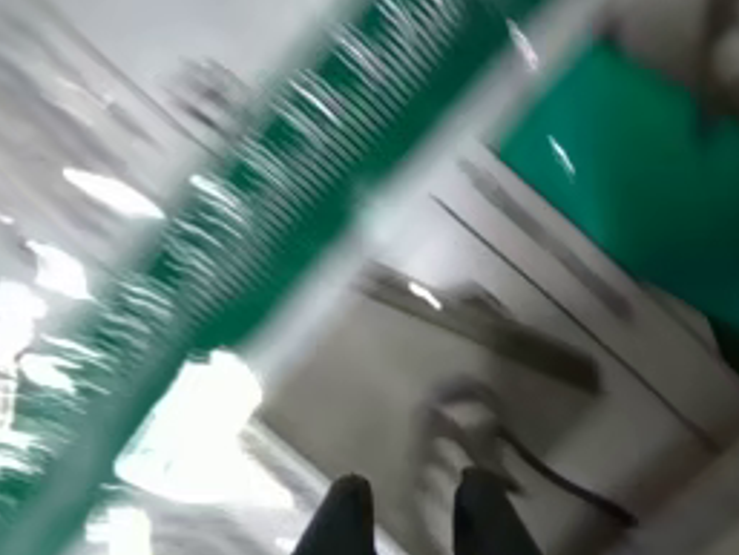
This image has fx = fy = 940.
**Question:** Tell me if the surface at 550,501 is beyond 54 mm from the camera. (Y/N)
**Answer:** Y

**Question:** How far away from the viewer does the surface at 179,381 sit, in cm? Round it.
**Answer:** 13 cm

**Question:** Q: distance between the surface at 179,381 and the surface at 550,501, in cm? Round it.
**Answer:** 5 cm

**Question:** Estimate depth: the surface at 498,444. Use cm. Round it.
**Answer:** 12 cm

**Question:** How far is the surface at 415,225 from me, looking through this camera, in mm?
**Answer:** 119 mm

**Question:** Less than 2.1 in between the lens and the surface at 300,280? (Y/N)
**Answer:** N

